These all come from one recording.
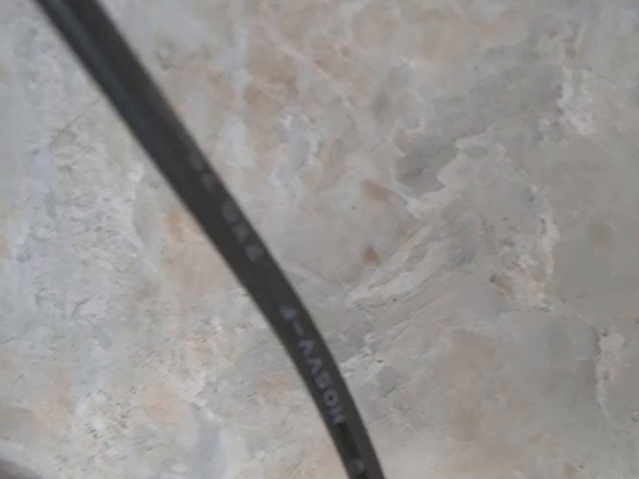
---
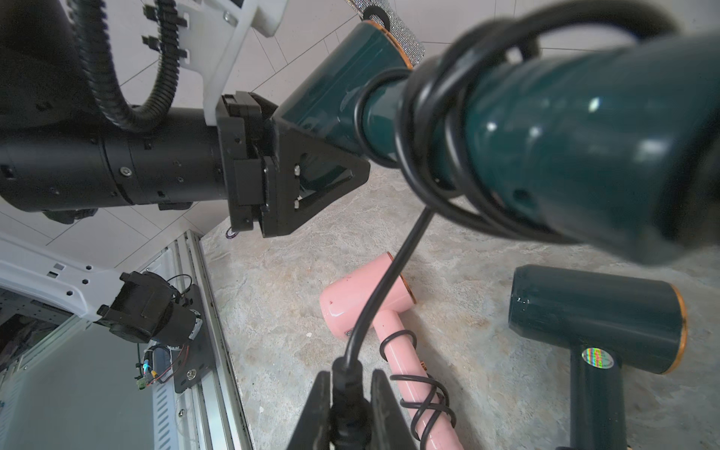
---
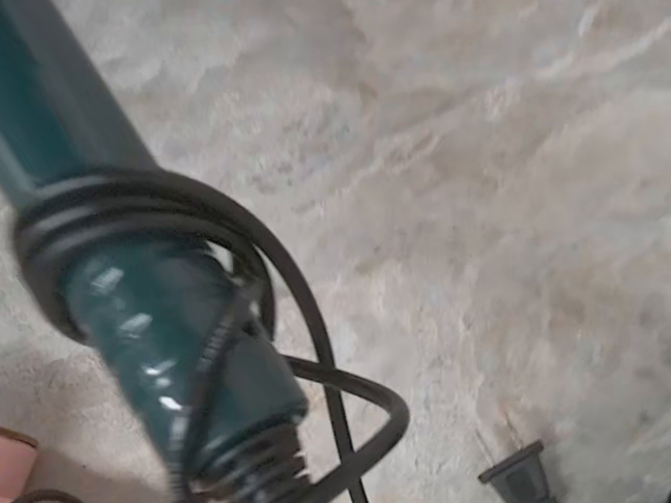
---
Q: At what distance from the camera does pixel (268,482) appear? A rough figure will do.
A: roughly 139 mm
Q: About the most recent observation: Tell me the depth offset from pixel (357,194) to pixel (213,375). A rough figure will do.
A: roughly -229 mm
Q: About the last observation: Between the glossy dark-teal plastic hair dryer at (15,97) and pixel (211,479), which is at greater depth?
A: the glossy dark-teal plastic hair dryer at (15,97)
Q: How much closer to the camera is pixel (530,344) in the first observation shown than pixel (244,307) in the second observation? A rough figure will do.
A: 297 mm
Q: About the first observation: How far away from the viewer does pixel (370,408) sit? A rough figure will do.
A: roughly 174 mm
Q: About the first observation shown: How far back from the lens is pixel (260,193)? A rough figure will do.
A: roughly 182 mm
